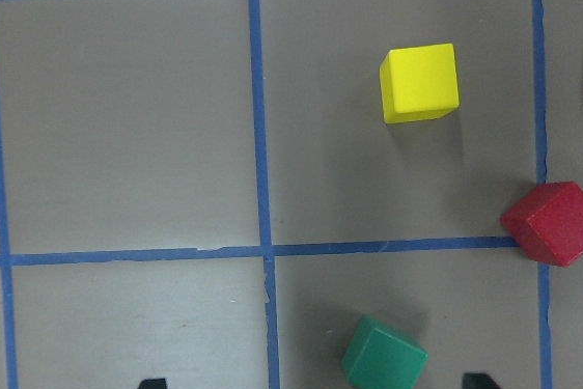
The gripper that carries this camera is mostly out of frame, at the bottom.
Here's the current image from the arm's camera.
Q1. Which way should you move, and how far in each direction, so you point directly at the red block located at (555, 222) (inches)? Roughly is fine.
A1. 8 inches right / 1 inch up

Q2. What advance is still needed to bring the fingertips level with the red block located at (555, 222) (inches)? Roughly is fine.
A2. around 8 inches

